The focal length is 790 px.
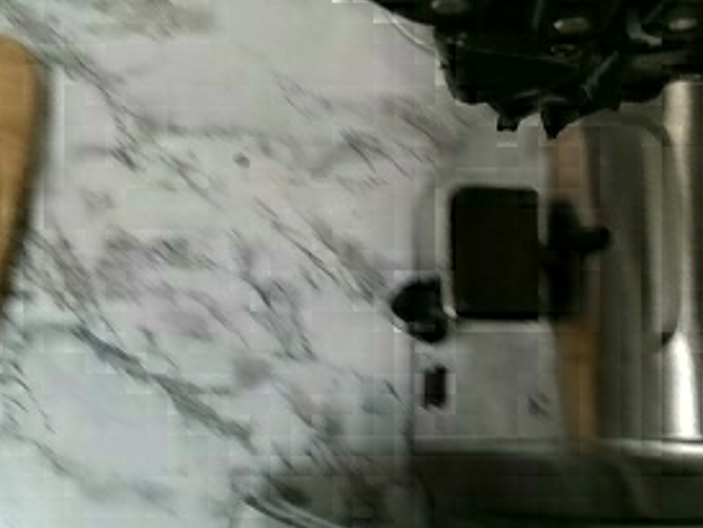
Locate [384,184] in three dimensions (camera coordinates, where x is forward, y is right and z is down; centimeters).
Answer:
(38.2, 1.6, -3.9)

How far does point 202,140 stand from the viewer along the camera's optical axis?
0.370 metres

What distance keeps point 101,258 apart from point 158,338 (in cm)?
4.2

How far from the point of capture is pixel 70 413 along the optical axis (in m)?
0.332

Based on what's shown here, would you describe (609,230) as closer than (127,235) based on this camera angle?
Yes

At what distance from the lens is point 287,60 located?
0.386 metres

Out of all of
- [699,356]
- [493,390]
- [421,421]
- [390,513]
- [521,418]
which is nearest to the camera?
[699,356]

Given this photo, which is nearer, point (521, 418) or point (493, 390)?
point (521, 418)

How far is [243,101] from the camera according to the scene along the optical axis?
0.378 m

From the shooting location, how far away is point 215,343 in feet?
1.151

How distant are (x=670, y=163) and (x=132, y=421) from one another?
237 mm

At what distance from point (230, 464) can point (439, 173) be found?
16.7 centimetres

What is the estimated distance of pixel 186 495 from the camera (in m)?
0.335

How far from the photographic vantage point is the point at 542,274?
216 millimetres

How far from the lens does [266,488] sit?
34.2cm

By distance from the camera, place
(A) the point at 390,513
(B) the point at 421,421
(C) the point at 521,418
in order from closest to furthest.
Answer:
(C) the point at 521,418, (B) the point at 421,421, (A) the point at 390,513

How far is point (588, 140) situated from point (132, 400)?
218mm

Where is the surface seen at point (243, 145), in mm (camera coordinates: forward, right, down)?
(373, -50, -55)

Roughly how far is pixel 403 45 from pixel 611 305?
23.0cm

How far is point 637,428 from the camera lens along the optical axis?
198 mm

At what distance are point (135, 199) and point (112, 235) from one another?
1.9 centimetres

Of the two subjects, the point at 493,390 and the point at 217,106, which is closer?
the point at 493,390

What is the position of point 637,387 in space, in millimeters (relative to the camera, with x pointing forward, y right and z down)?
(200, 73, 32)
